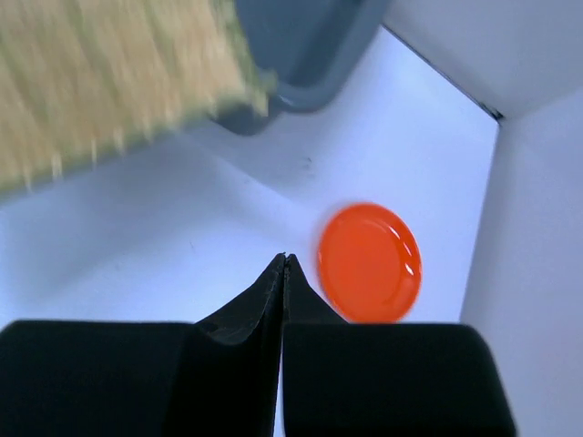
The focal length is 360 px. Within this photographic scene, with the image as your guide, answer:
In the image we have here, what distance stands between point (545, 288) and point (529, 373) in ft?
0.354

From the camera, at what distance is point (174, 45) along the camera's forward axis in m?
0.186

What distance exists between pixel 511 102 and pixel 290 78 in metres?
0.434

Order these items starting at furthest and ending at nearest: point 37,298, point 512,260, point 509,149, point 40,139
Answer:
point 509,149 > point 512,260 > point 37,298 > point 40,139

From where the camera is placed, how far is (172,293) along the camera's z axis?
13.64 inches

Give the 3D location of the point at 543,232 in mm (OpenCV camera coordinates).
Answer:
(336, 23, 488)

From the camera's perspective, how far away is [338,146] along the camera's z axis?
0.473 m

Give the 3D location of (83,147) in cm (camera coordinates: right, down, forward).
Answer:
(-10.7, -3.4, 17.6)

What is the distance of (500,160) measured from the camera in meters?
0.612

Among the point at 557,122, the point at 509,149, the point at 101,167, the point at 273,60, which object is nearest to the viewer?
the point at 101,167

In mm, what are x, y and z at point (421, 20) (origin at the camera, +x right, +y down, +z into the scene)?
(195, -313, 567)

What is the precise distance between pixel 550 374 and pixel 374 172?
309 mm

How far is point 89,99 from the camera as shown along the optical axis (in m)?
0.174

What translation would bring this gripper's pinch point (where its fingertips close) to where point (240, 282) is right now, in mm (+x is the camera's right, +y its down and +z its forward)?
(-56, 51, 228)

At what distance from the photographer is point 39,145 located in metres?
0.168

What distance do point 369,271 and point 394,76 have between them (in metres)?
0.313

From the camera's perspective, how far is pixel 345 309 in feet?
1.363

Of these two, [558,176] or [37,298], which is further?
[558,176]

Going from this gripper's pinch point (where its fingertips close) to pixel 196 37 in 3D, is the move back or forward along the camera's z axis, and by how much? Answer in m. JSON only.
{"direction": "forward", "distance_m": 0.040}

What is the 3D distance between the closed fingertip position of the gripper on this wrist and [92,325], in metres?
0.116

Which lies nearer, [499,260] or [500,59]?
[499,260]

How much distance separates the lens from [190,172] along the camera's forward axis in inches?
14.97

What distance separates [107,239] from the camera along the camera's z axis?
333 millimetres

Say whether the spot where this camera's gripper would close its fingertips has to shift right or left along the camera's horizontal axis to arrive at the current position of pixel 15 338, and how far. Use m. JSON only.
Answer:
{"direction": "left", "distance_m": 0.021}

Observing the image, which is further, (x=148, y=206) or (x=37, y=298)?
(x=148, y=206)

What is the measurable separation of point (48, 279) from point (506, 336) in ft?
1.697

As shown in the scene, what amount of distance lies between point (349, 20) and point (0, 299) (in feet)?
1.324
